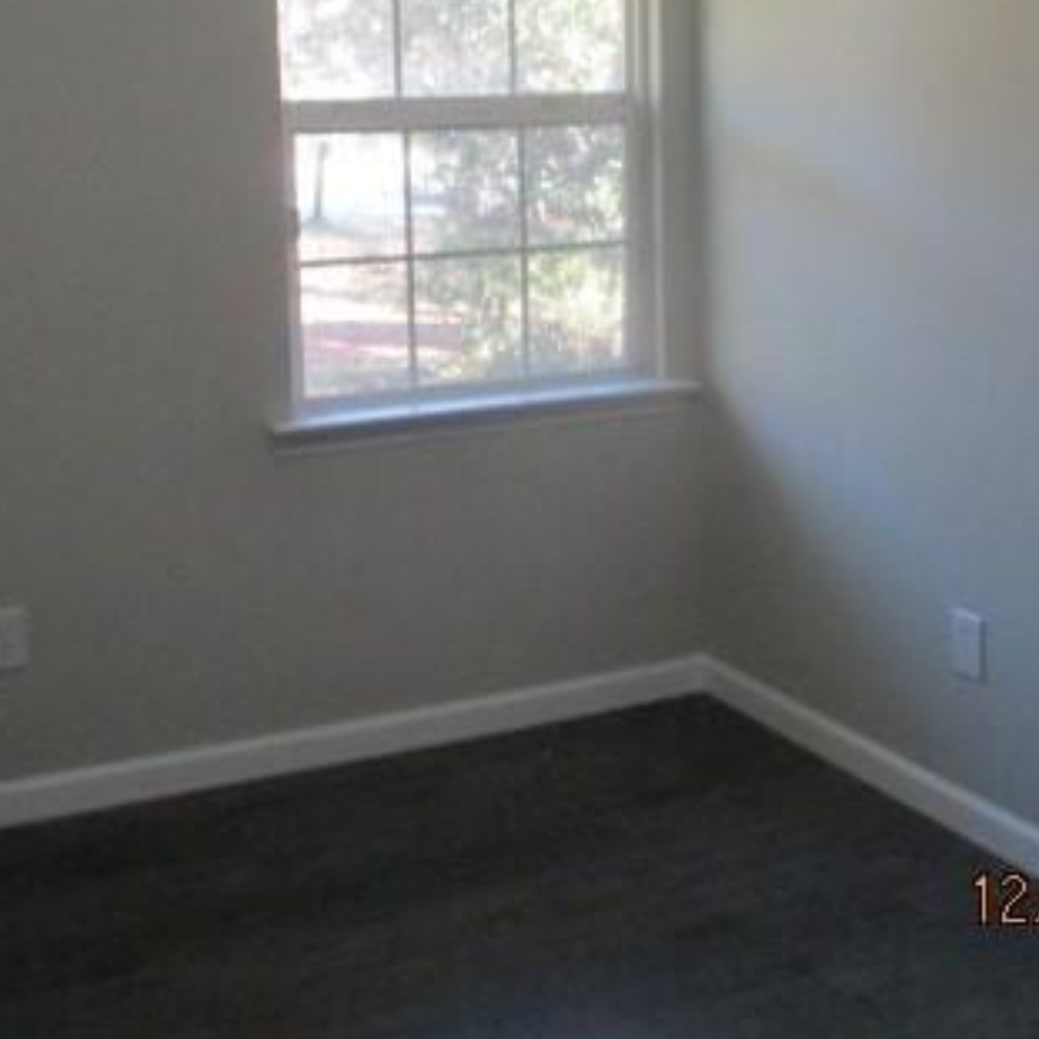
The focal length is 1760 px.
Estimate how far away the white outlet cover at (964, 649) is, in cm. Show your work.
Edges: (968, 608), (968, 680)
Actual size ≈ 13.7 cm
Size in pixels = 680 - 608 = 72 px
Depth = focal length * actual size / size in pixels = 1760 * 13.7 / 72 = 334.9 cm
